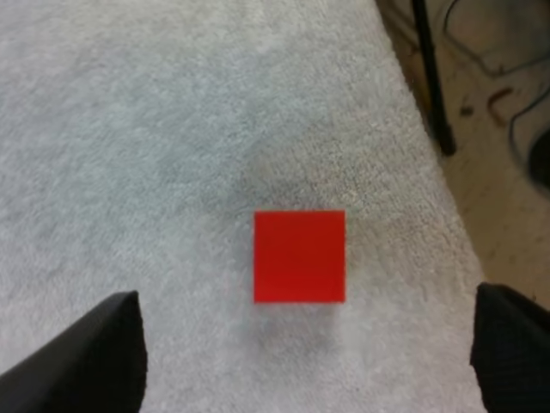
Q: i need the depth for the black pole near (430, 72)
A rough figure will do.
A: 926 mm
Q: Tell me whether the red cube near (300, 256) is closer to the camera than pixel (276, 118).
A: yes
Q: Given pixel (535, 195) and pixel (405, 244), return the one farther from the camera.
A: pixel (535, 195)
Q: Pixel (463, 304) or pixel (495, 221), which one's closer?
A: pixel (463, 304)
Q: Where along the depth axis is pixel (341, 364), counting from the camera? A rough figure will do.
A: 255 mm
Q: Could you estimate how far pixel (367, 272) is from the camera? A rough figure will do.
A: 260 mm
